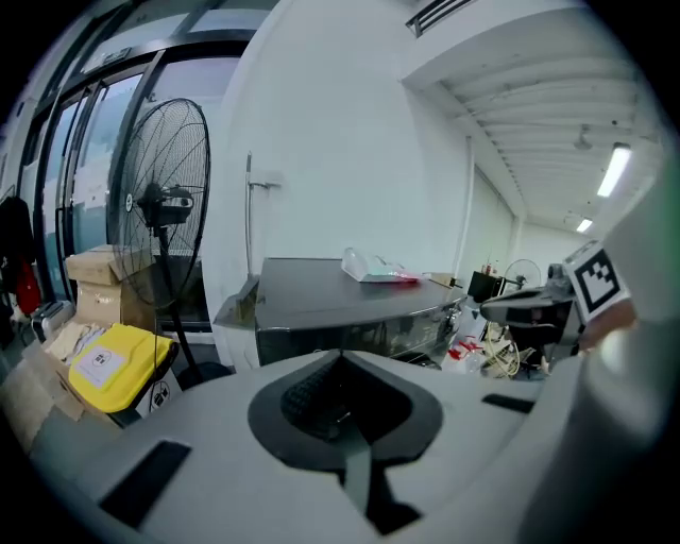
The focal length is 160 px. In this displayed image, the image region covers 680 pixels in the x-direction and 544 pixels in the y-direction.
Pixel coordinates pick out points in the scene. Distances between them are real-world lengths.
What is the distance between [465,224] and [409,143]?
46.04 inches

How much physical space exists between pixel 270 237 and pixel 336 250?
1.370 feet

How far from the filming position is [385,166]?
1006mm

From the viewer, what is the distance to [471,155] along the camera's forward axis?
4.462 ft

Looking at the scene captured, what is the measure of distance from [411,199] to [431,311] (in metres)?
1.153

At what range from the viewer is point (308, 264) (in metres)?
0.602

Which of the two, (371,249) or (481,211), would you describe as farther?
(481,211)

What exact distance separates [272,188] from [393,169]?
86.7 cm

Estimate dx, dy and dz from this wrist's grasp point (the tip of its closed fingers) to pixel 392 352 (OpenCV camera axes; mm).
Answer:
(103, 116, 194)

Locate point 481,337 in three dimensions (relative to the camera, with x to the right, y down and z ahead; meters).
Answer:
(1.540, 0.715, 1.318)

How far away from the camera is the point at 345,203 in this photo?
3.209ft

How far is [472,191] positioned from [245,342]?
257.2 cm

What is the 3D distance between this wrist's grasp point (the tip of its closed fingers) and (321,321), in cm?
14.4

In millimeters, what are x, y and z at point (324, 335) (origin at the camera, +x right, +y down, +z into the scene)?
(-23, 99, 237)

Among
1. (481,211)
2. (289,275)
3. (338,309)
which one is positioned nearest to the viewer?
(338,309)

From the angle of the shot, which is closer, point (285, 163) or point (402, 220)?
point (285, 163)

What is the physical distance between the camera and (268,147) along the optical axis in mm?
704

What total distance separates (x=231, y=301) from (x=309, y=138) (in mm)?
1042

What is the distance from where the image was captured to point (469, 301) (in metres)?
1.425

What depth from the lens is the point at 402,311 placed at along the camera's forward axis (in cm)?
30.1

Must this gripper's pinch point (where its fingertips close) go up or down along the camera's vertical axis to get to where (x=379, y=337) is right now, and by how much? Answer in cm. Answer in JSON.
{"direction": "down", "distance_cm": 6.9}

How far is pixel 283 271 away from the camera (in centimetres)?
47.7

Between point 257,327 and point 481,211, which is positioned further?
point 481,211

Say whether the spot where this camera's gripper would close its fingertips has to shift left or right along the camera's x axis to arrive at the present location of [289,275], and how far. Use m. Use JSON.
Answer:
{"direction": "left", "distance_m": 0.150}

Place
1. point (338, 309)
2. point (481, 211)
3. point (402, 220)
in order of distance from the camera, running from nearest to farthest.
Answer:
point (338, 309), point (402, 220), point (481, 211)

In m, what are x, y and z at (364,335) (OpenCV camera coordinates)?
(0.044, 0.111, 0.264)

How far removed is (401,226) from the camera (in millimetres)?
1209
